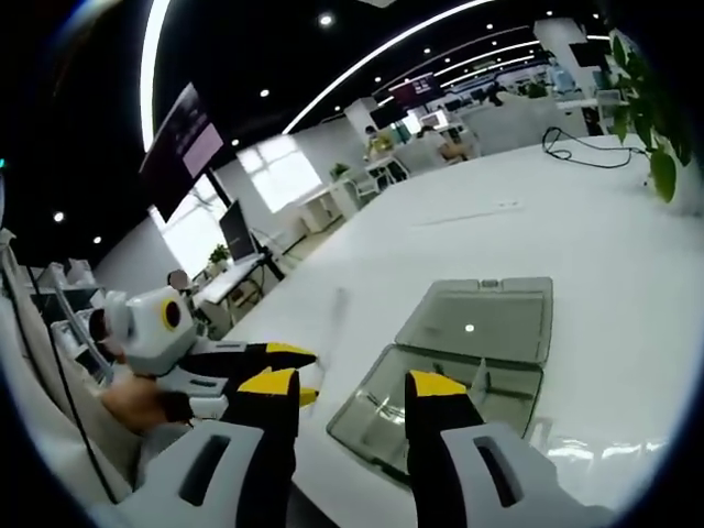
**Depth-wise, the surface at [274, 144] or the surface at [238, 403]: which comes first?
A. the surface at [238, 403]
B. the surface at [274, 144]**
A. the surface at [238, 403]

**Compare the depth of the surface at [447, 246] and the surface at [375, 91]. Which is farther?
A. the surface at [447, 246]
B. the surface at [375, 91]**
B. the surface at [375, 91]

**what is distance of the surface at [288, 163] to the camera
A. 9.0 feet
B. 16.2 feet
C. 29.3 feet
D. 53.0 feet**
B. 16.2 feet

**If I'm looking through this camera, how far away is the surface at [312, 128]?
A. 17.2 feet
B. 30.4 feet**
A. 17.2 feet

